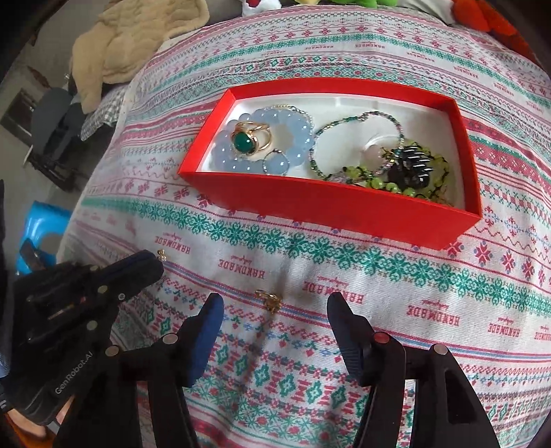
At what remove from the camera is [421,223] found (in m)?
0.093

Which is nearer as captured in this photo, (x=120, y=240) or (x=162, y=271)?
(x=162, y=271)

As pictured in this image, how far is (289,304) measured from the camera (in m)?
0.135

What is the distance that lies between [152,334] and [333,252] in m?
0.163

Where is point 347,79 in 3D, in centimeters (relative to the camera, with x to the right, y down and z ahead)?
(5.0, -10.3, 12.0)

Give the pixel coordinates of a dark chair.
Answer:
(56,130)

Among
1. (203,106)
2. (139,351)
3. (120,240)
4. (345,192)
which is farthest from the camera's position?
(203,106)

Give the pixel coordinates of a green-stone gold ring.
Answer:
[248, 140]

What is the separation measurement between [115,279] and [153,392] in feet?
0.293

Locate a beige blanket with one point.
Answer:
(136, 44)

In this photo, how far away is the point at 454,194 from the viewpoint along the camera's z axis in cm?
8.6

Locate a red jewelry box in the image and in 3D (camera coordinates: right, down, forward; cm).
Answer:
(327, 203), at (2.8, -1.1, 11.3)

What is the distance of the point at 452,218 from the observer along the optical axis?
7.6 centimetres

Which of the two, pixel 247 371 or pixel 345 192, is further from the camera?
pixel 247 371

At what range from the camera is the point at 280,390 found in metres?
0.106

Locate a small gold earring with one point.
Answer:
(161, 255)

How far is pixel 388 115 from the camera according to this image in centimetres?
11.8

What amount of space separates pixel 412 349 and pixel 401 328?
52 millimetres

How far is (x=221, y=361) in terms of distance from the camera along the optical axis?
130 millimetres

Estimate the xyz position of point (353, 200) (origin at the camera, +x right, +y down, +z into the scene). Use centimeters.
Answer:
(3.8, -1.2, 10.0)

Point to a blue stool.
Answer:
(43, 224)

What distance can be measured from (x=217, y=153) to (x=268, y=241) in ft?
0.248

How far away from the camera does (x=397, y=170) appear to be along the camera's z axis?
96 millimetres
